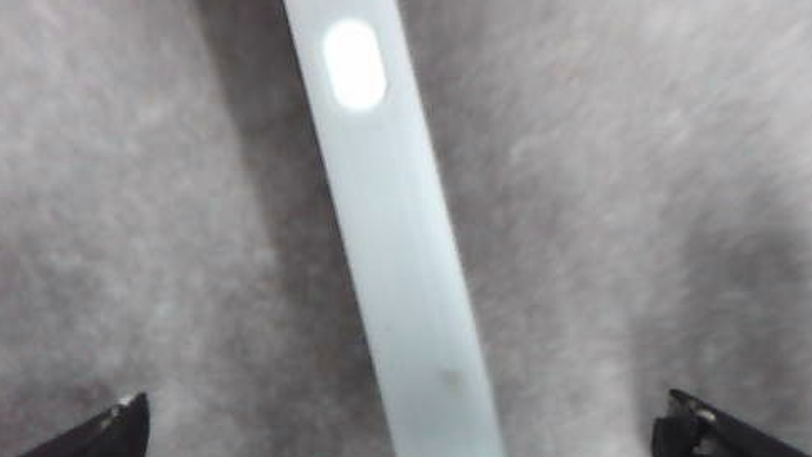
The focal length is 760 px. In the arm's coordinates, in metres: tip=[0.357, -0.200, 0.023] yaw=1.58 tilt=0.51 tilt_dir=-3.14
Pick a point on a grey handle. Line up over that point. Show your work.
Grey handle: at (404, 283)
Where the gripper would land: (407, 419)
Gap right in the image ≈ -0.001 m
Gap up in the image ≈ 0.024 m
Image right, in the arm's axes = (cos(yaw), sin(yaw)) = (cos(1.58), sin(1.58)) = (-0.009, 1.000)
Image up, in the arm's axes = (-sin(yaw), cos(yaw)) = (-1.000, -0.009)
Move = gap right × image right + gap up × image up = -0.001 × (-0.009, 1.000) + 0.024 × (-1.000, -0.009) = (-0.024, -0.001) m
Target = tip + move = (0.357, -0.200) + (-0.024, -0.001) = (0.333, -0.201) m
Distance to move = √((-0.024)² + (-0.001)²) = 0.024 m
Already lined up (within 0.02 m)? 0.024 ≥ 0.02, so no
